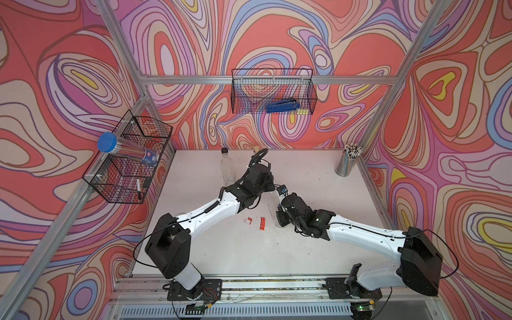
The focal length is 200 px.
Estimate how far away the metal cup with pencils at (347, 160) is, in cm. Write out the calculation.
Opposite edges: (338, 175), (356, 144)
Physical size ~ 19.6 cm
Apparent size = sqrt((356 - 338)**2 + (175 - 144)**2) = 36 px
Depth = focal length * physical size / apparent size = 200 * 19.6 / 36 = 108.9 cm
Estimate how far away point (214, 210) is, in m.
0.521
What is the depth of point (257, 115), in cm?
109.1
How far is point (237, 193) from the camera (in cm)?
60.8
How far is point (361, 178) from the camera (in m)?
1.099
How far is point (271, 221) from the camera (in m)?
0.915
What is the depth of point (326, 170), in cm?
112.5
